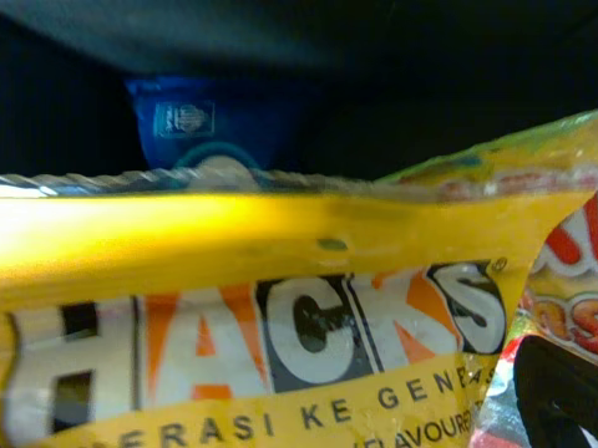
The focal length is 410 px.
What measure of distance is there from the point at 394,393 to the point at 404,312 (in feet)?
0.045

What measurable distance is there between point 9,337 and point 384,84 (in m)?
0.106

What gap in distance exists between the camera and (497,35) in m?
0.091

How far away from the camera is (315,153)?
131 mm

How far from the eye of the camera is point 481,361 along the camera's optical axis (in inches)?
2.86

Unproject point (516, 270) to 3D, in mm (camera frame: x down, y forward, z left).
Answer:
(10, 81, -45)

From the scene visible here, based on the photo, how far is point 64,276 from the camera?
6.1 centimetres

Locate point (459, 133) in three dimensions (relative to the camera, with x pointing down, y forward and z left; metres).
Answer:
(-0.030, 0.132, -0.053)

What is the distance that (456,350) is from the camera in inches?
2.81

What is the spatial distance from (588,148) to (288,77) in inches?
2.97

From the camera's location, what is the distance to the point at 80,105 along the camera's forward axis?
97mm

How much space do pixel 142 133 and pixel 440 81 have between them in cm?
8.5

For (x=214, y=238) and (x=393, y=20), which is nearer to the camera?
(x=214, y=238)

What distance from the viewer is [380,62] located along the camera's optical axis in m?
0.106

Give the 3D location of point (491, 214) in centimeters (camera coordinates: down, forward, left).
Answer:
(-0.2, 8.1, -3.9)

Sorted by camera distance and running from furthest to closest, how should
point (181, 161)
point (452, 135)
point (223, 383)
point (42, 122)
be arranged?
1. point (452, 135)
2. point (181, 161)
3. point (42, 122)
4. point (223, 383)

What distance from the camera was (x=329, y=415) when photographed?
0.211ft

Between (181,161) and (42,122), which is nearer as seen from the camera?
(42,122)

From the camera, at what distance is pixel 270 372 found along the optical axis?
0.065 m

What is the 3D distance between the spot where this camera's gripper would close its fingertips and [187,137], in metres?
0.067

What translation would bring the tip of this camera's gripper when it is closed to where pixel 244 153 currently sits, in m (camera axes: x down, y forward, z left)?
(-0.053, 0.014, 0.017)

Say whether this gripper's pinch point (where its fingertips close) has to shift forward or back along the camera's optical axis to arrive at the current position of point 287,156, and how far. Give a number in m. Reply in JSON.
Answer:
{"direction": "forward", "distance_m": 0.022}

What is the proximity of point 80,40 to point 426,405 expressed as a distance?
3.90 inches

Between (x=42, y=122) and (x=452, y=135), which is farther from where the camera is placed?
(x=452, y=135)

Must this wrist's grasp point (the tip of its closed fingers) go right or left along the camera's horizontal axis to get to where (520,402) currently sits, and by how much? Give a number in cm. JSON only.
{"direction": "right", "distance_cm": 4.6}

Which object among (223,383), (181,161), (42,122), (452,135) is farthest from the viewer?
(452,135)
